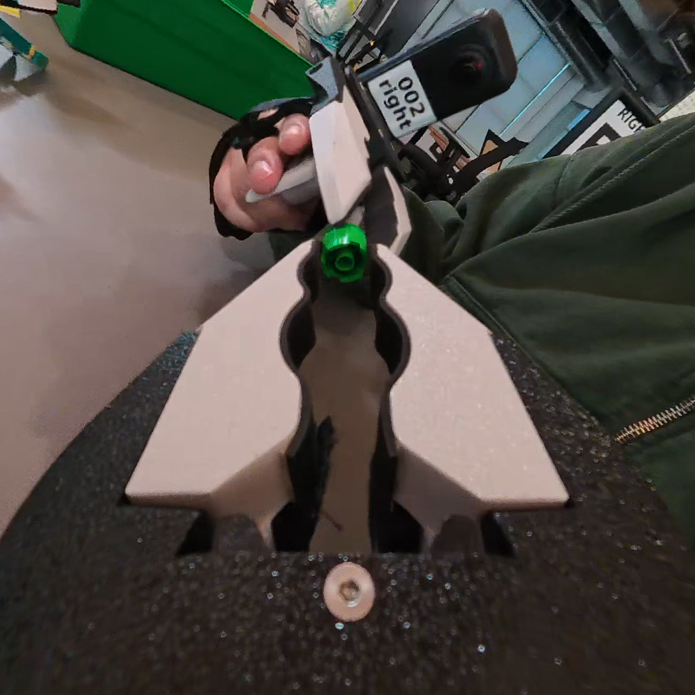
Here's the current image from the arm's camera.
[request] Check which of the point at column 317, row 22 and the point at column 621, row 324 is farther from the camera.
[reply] The point at column 317, row 22.
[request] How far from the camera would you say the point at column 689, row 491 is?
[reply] 201 millimeters.
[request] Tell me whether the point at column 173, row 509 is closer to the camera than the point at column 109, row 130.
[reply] Yes.
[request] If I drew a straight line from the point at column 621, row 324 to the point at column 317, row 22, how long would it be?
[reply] 3195 millimeters.
